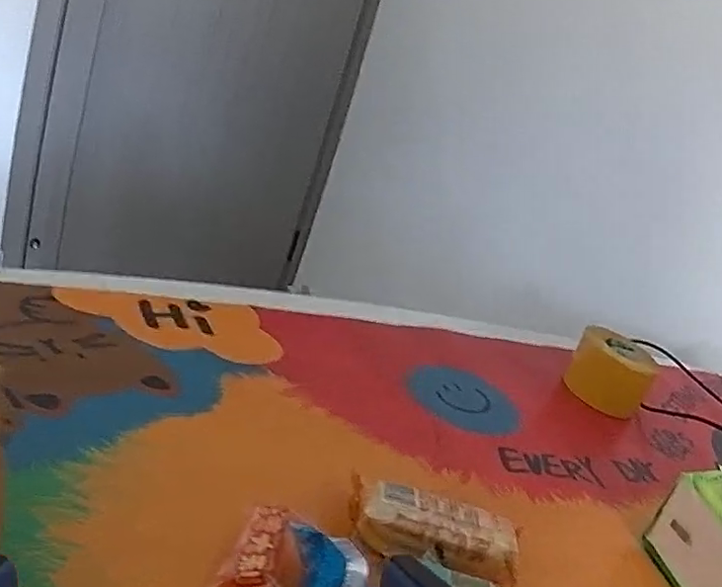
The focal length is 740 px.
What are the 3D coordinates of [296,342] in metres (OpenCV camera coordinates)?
(-0.046, 0.035, 0.526)

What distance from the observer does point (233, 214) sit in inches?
79.76

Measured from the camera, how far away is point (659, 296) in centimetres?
104.5

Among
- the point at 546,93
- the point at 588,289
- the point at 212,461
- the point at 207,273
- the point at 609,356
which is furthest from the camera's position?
the point at 207,273

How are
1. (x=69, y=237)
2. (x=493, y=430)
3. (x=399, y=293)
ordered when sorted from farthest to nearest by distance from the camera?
(x=69, y=237)
(x=399, y=293)
(x=493, y=430)

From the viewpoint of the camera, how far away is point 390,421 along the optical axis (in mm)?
474

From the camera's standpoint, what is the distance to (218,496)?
35.0 cm

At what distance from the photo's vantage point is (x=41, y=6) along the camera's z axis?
155.5 centimetres

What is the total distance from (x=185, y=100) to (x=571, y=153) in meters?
1.02

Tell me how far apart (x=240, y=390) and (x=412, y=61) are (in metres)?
1.44

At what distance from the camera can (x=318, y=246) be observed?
206.3 centimetres

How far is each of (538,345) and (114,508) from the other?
1.556 ft

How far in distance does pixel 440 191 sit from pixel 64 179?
3.099 ft

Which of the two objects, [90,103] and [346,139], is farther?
[346,139]

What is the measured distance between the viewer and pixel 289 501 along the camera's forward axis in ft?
1.20

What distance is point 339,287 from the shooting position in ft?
6.36

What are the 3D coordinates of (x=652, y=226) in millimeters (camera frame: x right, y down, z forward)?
(451, -111, 1070)

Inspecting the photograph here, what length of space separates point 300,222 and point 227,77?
0.48 m

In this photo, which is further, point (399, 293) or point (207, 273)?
point (207, 273)

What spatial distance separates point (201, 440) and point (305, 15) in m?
1.67

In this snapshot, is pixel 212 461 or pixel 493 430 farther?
pixel 493 430

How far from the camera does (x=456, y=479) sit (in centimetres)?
43.9

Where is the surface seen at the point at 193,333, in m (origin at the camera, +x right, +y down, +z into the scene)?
(-0.113, 0.027, 0.489)
